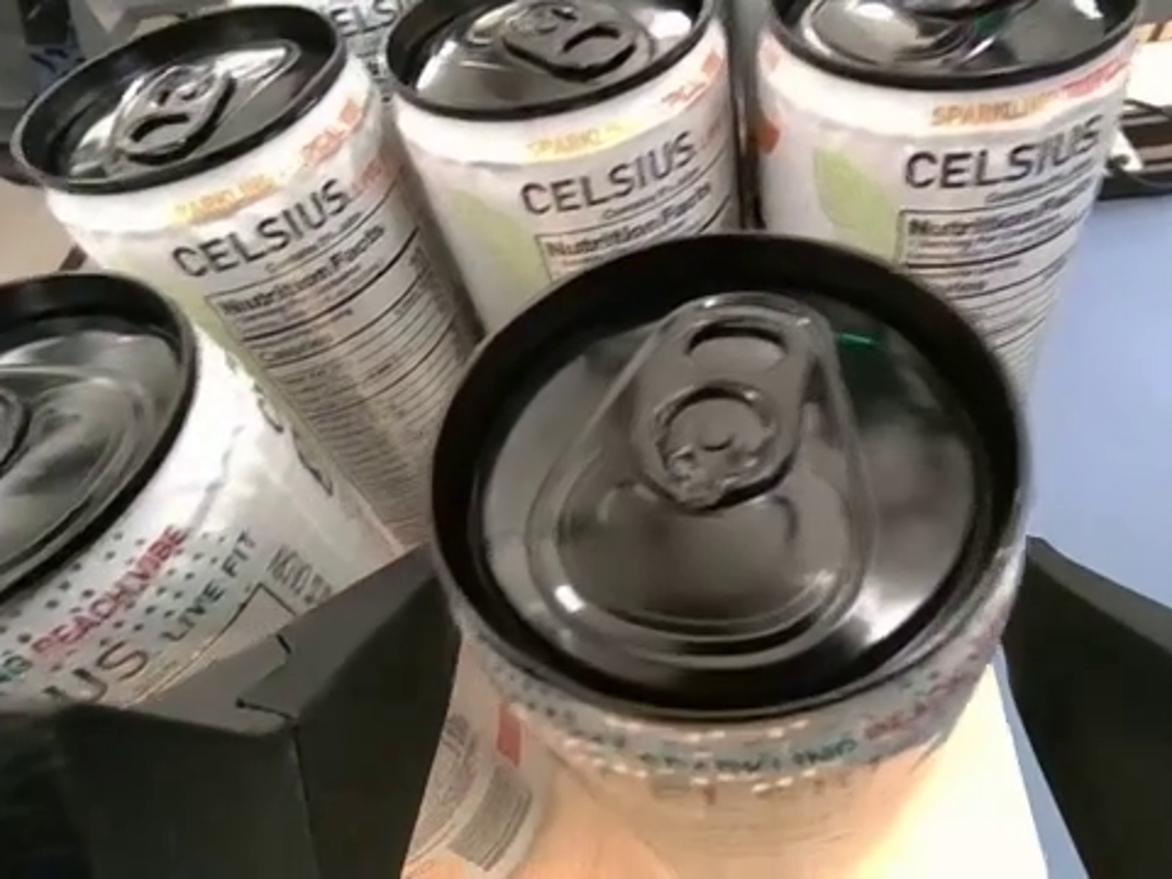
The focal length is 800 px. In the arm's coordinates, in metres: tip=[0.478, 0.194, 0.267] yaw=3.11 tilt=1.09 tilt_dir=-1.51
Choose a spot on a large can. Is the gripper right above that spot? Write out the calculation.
Large can: at (728, 462)
Going straight down, the gripper lands at: (739, 579)
Offset right in the image ≈ 0.001 m
Offset up in the image ≈ -0.004 m
Image right, in the arm's axes = (cos(yaw), sin(yaw)) = (cos(3.11), sin(3.11)) = (-1.000, 0.032)
Image up, in the arm's axes = (-sin(yaw), cos(yaw)) = (-0.032, -1.000)
Move = offset right × image right + offset up × image up = 0.001 × (-1.000, 0.032) + (-0.004) × (-0.032, -1.000) = (-0.001, 0.004) m
Goal = tip + move = (0.478, 0.194) + (-0.001, 0.004) = (0.477, 0.198) m
Length of the move = √((-0.001)² + 0.004²) = 0.004 m
Lined up (within 0.02 m)? 0.004 < 0.02, so yes
